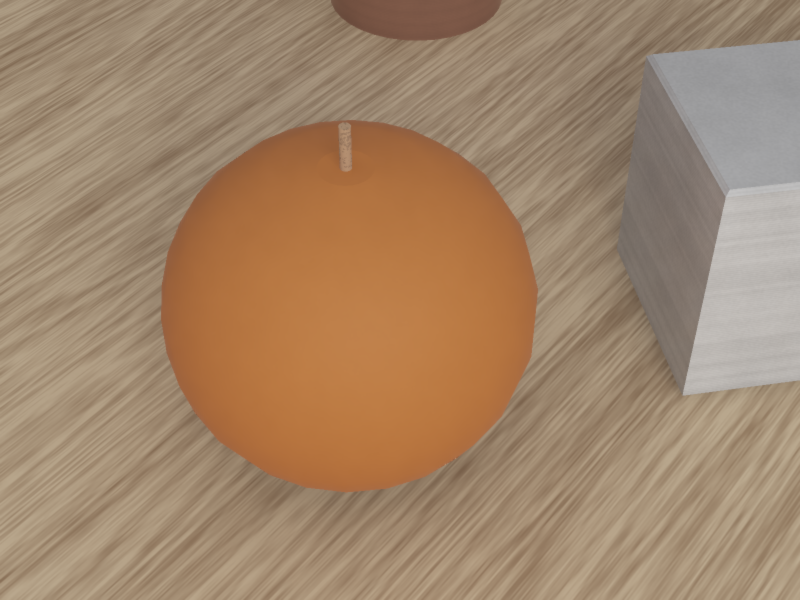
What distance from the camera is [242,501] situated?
11.83 inches

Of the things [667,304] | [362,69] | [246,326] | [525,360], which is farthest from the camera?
[362,69]

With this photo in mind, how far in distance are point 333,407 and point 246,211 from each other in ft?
0.140

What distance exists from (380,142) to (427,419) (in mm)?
58

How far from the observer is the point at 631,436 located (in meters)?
0.315

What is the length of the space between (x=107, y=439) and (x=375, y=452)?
81mm

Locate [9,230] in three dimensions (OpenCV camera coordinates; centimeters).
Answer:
(-10.9, -1.9, 36.9)

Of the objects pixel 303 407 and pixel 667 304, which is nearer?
pixel 303 407

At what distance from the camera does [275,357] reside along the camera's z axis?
25.5 centimetres

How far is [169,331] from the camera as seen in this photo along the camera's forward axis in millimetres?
276

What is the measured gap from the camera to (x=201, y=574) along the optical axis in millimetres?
286

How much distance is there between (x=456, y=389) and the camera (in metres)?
0.263

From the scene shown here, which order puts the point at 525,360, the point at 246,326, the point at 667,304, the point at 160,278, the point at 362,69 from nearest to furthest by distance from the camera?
1. the point at 246,326
2. the point at 525,360
3. the point at 667,304
4. the point at 160,278
5. the point at 362,69

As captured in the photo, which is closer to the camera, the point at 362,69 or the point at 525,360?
the point at 525,360

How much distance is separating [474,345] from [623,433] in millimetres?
70

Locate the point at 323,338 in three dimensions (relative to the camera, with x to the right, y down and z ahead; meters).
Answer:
(-0.015, 0.007, 0.253)

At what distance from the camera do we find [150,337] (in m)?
0.339

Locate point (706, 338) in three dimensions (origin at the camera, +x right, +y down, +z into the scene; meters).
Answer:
(0.072, 0.009, 0.310)

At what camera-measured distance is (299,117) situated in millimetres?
409

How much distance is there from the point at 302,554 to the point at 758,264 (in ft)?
0.393

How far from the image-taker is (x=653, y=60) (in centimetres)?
31.8

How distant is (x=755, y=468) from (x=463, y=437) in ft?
0.255

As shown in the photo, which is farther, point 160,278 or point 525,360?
point 160,278
